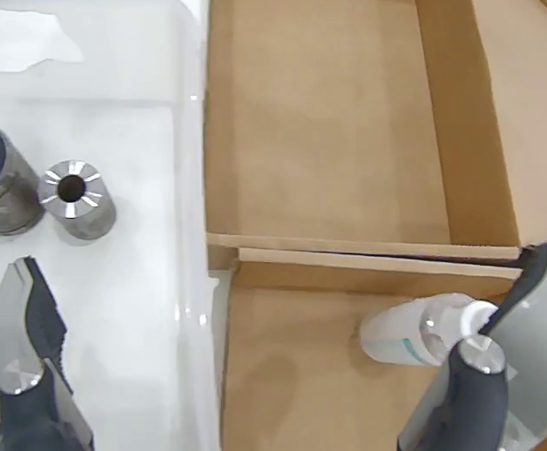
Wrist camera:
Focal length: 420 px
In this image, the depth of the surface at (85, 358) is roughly 11 inches.
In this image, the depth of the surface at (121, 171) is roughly 13 inches.
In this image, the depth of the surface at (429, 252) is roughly 11 inches.
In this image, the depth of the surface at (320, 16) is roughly 15 inches.
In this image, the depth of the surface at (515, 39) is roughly 14 inches.
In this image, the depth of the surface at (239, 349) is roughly 11 inches.
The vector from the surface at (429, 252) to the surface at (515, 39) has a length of 9 inches.
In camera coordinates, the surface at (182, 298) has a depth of 12 inches.
